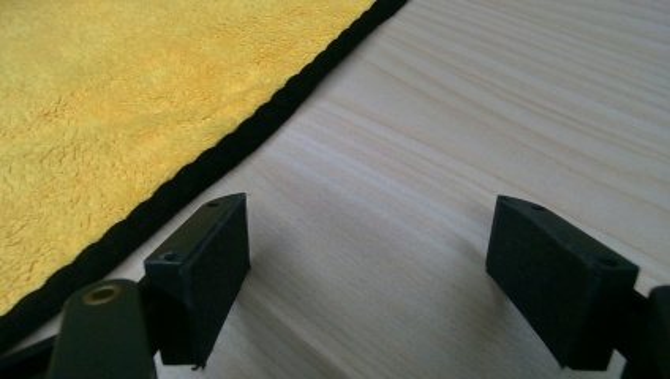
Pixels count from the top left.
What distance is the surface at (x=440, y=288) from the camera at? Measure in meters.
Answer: 0.103m
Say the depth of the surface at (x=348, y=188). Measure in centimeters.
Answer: 12.0cm
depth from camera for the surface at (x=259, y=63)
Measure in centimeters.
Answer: 14.6cm
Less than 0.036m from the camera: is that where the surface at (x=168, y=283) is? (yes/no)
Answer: no
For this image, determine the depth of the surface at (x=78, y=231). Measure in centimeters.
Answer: 10.7cm
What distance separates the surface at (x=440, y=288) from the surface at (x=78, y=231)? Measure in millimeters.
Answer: 114mm
